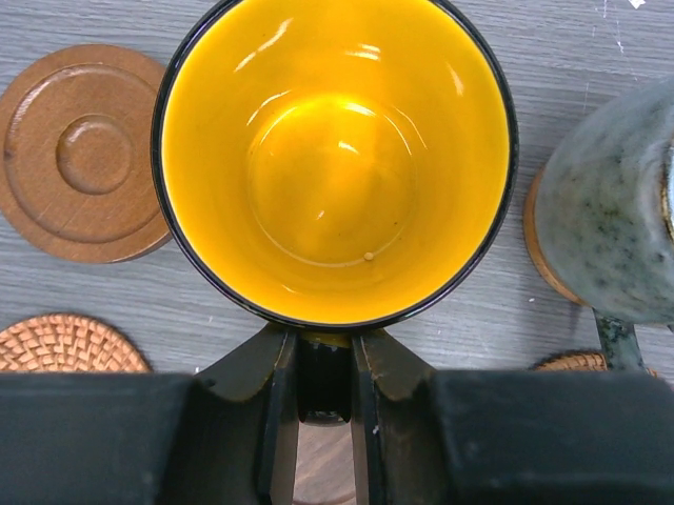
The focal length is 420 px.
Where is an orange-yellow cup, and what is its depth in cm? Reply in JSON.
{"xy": [335, 158], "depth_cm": 13.4}
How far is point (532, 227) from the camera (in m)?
0.200
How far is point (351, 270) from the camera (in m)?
0.127
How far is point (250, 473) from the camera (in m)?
0.070
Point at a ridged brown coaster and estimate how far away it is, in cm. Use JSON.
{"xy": [84, 153], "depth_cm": 20.8}
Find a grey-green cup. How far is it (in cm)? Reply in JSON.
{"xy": [616, 210], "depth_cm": 13.3}
